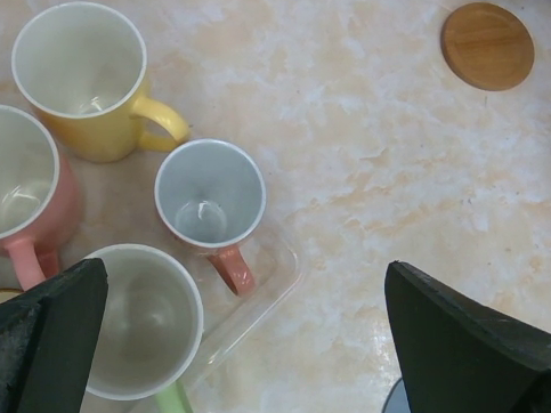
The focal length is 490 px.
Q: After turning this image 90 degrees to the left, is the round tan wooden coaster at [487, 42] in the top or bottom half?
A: top
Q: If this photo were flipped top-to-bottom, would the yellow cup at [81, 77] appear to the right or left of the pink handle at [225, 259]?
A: left
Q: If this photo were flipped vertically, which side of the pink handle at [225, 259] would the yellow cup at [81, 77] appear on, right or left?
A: left
